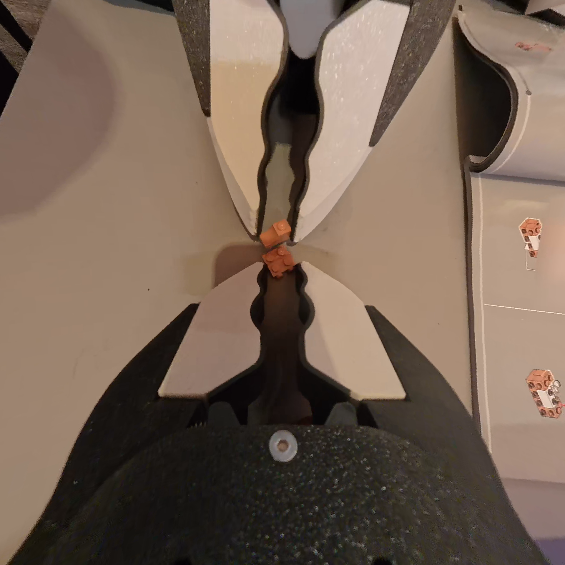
Seen from the camera, the point at x=379, y=204 lies at a depth of 15.9 cm.
Seen from the camera, the point at x=405, y=52 lies at a depth of 8.5 cm.
Seen from the camera, the point at x=194, y=68 lies at a depth of 8.9 cm.
Seen from the camera, the point at x=342, y=8 lies at a depth of 9.3 cm.
Seen from the camera, the point at x=312, y=249 lies at a depth of 15.1 cm.
Seen from the camera, the point at x=238, y=38 lies at a depth of 8.4 cm.
A straight line from the point at x=399, y=76 to the point at x=379, y=204 would be 7.8 cm long.
From where the picture was taken, the point at x=399, y=76 is about 8.8 cm away.
